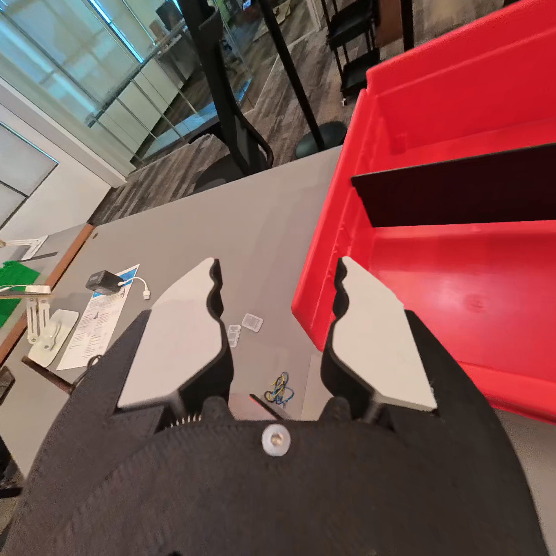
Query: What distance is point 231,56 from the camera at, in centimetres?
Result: 362.0 centimetres.
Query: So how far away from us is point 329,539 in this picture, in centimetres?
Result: That's 3.7 centimetres.
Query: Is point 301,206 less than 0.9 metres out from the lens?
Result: yep
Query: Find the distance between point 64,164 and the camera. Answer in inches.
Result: Close to 145.1 inches.
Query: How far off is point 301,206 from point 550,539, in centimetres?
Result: Roughly 43.5 centimetres.
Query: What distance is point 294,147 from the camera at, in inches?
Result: Close to 73.4 inches.
